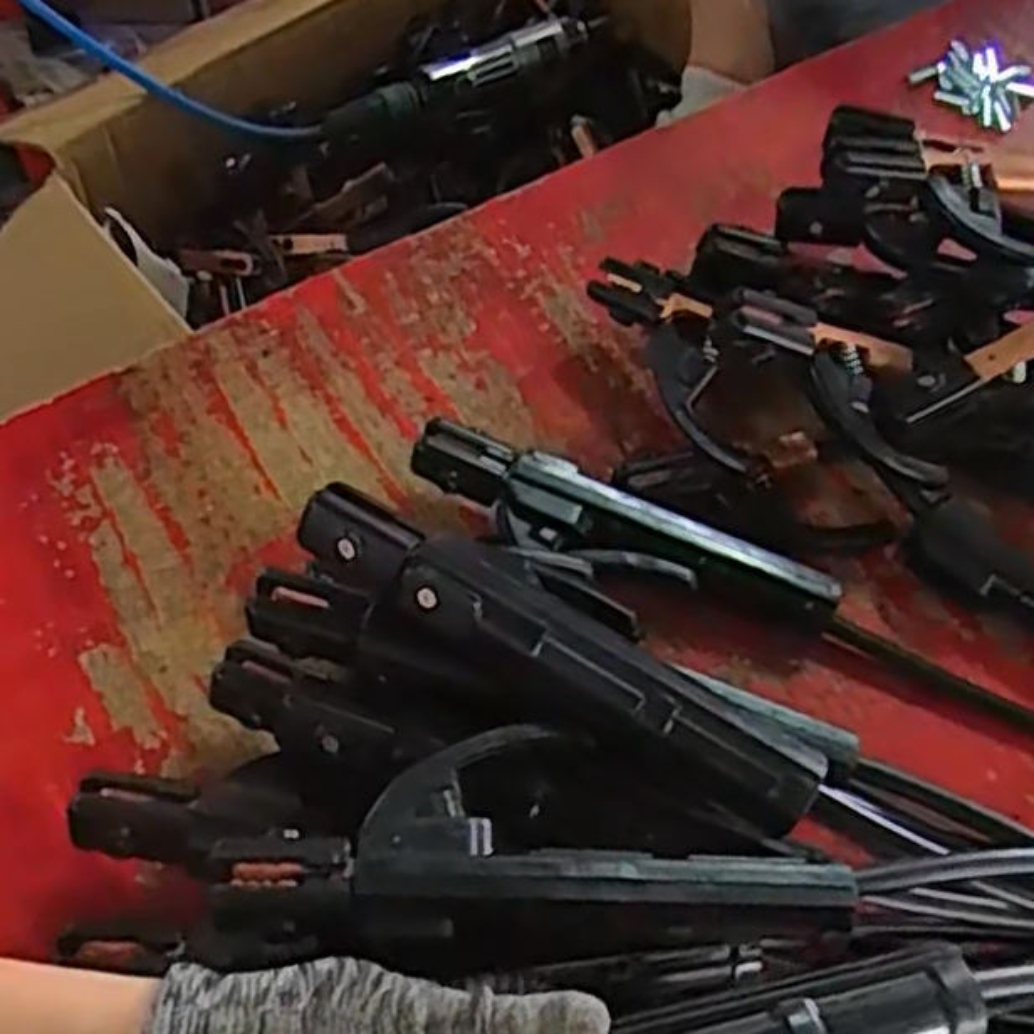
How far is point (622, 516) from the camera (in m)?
0.467
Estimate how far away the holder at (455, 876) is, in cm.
34.4
